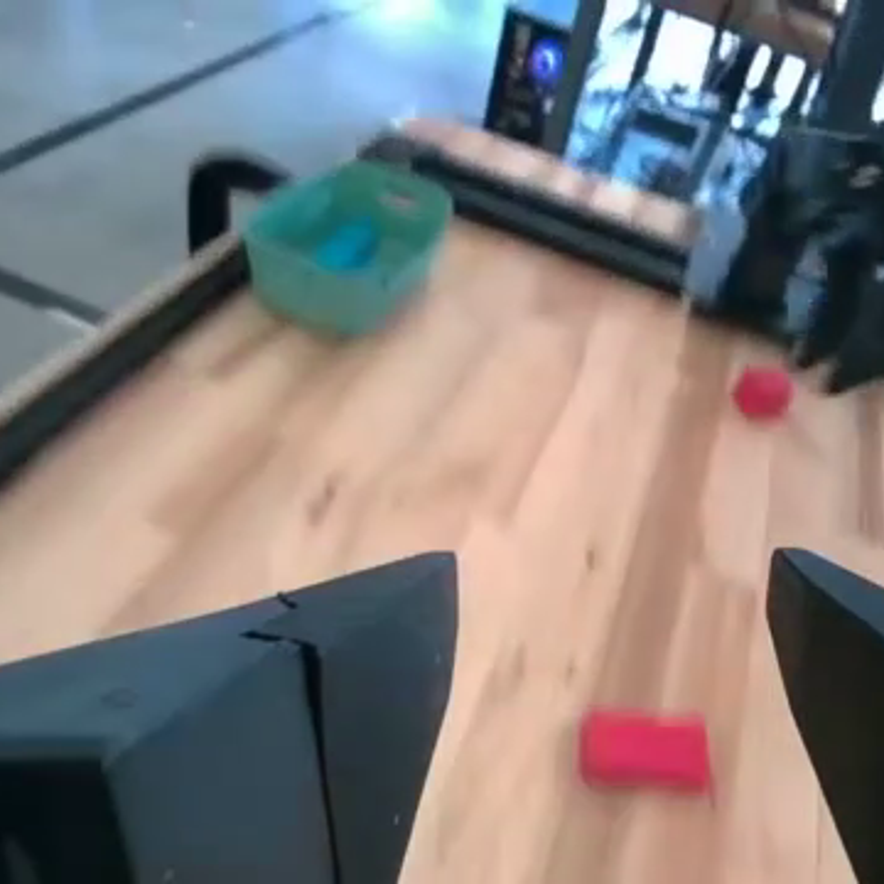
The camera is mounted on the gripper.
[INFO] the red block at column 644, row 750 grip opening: 3.1 centimetres
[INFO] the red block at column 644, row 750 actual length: 6.4 centimetres
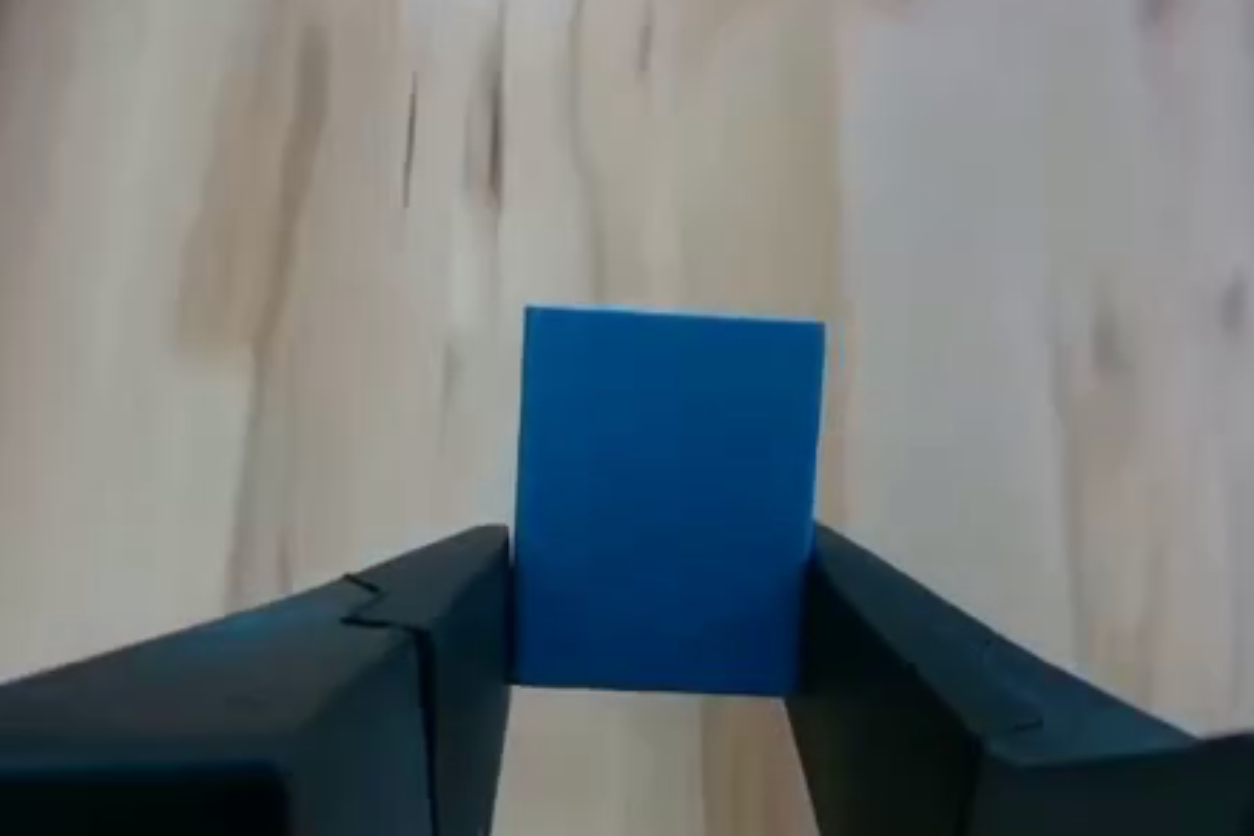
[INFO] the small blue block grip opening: 3.1 centimetres
